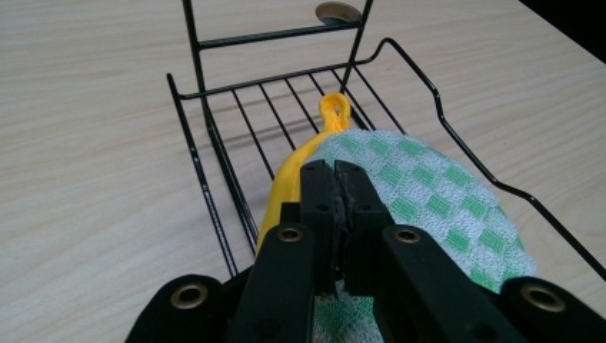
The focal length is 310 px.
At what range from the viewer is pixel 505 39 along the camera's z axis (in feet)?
1.081

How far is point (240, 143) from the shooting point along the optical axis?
21.1cm

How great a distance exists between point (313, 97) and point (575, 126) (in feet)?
0.753

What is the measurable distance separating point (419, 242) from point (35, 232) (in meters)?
0.193

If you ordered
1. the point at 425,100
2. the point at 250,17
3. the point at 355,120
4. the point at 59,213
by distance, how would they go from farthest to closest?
the point at 250,17 > the point at 425,100 > the point at 355,120 > the point at 59,213

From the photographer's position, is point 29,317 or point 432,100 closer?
point 29,317

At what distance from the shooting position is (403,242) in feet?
0.232

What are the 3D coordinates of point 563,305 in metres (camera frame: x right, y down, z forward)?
(0.047, 0.024, 0.055)

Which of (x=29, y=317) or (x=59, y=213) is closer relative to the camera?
(x=29, y=317)

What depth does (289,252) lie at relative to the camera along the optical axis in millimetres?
67

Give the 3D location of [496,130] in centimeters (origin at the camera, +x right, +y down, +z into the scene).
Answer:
(15.7, -3.3, 25.0)

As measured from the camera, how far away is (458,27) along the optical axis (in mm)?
330

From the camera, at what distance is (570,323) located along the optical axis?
0.170 feet

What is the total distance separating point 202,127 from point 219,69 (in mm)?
62

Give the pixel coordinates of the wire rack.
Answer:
(219, 153)

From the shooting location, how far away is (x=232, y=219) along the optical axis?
0.181 metres

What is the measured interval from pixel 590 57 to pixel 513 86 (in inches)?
5.12

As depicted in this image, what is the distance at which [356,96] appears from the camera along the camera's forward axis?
25.2 centimetres
